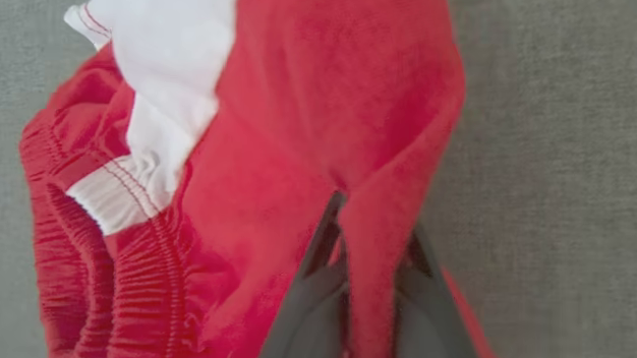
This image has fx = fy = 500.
**Farther one, pixel column 581, row 34 or pixel column 147, row 175?
[A] pixel column 581, row 34
[B] pixel column 147, row 175**
[B] pixel column 147, row 175

**Estimate the camera's range to pixel column 54, row 187.
[A] 16.0cm
[B] 11.3cm**
[A] 16.0cm

**is the camera less than 20cm away from pixel column 625, row 93
[A] Yes
[B] No**
[A] Yes

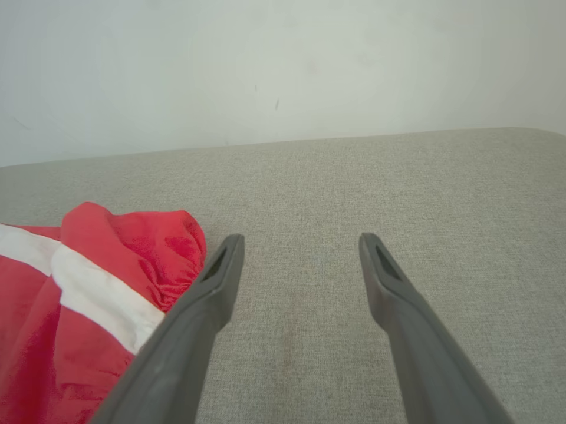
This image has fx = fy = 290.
**Farther one, pixel column 321, row 204 or pixel column 61, row 363?
[A] pixel column 61, row 363
[B] pixel column 321, row 204**
[B] pixel column 321, row 204

**Estimate the camera's range to pixel column 537, row 393.
[A] 48.3cm
[B] 21.4cm
[C] 14.3cm
[D] 32.1cm**
[C] 14.3cm

**is the camera less than 90cm away from pixel column 178, row 68
[A] Yes
[B] No**
[A] Yes

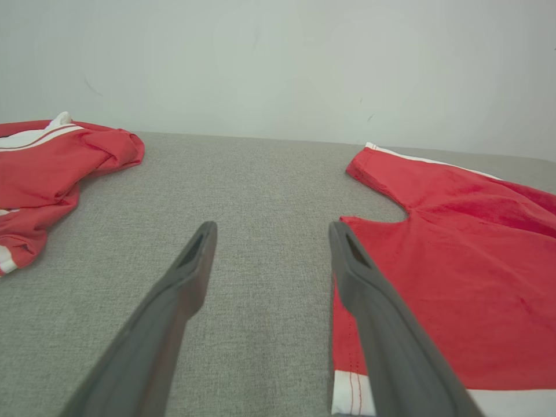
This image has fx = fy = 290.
**Farther one, pixel column 292, row 370 or pixel column 297, row 165?
[A] pixel column 292, row 370
[B] pixel column 297, row 165**
[B] pixel column 297, row 165

**Estimate the camera's range to pixel column 67, row 79.
[A] 84.4cm
[B] 29.0cm
[C] 144.1cm
[D] 49.4cm**
[D] 49.4cm

**is the camera less than 44cm away from pixel column 67, row 313
[A] Yes
[B] No**
[A] Yes

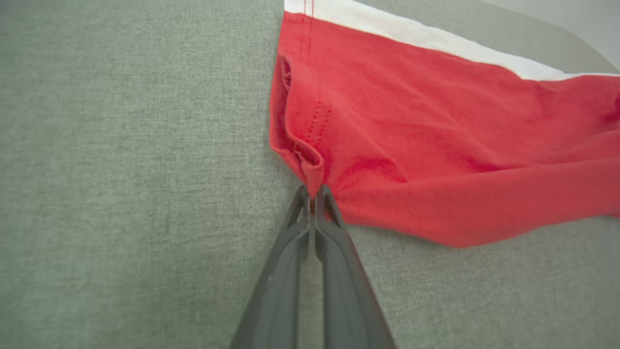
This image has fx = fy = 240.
**Farther one, pixel column 466, row 67 or pixel column 258, row 219?
[A] pixel column 258, row 219
[B] pixel column 466, row 67**
[B] pixel column 466, row 67

**Estimate the camera's range to pixel column 186, row 322.
[A] 79.7cm
[B] 17.2cm
[C] 37.0cm
[D] 8.0cm**
[D] 8.0cm

**is the camera less than 8cm away from pixel column 236, row 180
[A] Yes
[B] No**
[B] No

